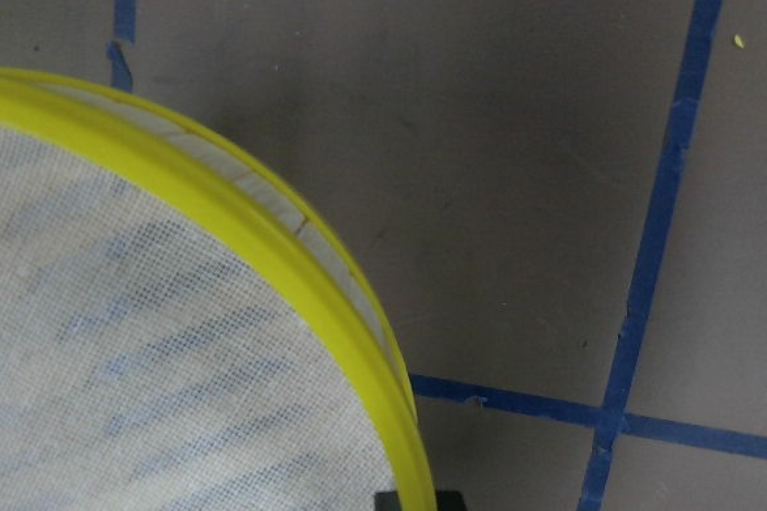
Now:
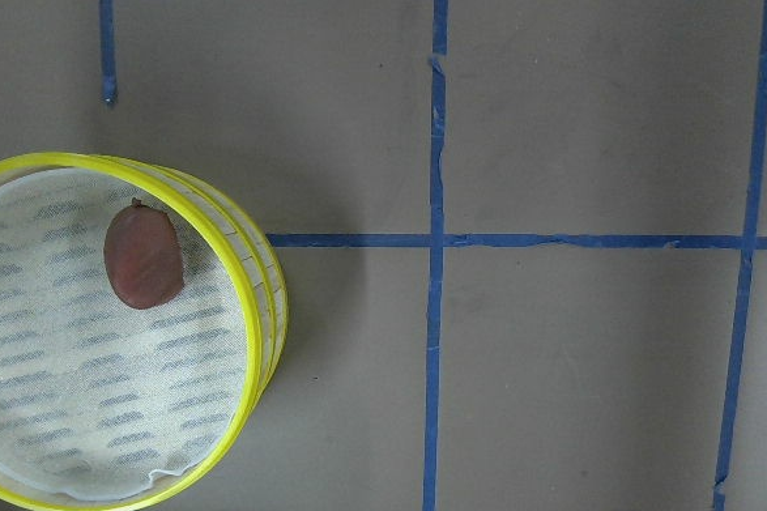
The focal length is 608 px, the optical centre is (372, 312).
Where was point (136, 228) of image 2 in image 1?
out of view
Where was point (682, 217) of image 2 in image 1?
[499, 361]
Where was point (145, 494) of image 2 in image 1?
out of view
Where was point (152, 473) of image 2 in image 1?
out of view
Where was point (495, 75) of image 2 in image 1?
[209, 84]
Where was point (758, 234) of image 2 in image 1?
[628, 410]
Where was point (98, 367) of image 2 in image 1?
out of view
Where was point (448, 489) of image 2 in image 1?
out of view
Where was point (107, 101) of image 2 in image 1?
out of view
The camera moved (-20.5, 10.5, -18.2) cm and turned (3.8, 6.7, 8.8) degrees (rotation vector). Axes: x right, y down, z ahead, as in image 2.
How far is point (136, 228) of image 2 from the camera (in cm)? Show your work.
Same point in image 1: out of view, so can't triangulate
Depth by eye ≈ 35.4 cm
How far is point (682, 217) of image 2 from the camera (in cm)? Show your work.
Same point in image 1: (499, 361)
Lens distortion: small
With the camera's turn undone = (499, 361) rotated by (-3.8, -6.7, -8.8) degrees = (436, 386)
Parallax in x = 436 − 682 = -246 px
Pixels from centre = 436 − 372 = 64 px
Depth = (focal length × move right − pixels from centre × move ahead) / parallax = (608 × (-20.5) − 64 × (-18.2)) / (-246) = (-12464 − (-1164.8)) / (-246) = -11299.2 / (-246) = 45.9 cm
